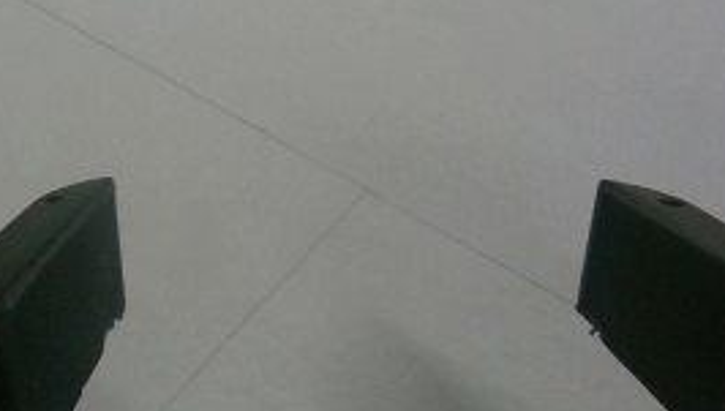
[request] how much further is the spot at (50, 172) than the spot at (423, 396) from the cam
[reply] about 4 cm
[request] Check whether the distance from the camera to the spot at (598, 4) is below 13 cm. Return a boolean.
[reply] false
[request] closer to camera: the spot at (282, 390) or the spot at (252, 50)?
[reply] the spot at (282, 390)
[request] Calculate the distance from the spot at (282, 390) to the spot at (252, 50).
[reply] about 12 cm
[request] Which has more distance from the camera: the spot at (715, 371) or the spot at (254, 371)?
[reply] the spot at (254, 371)
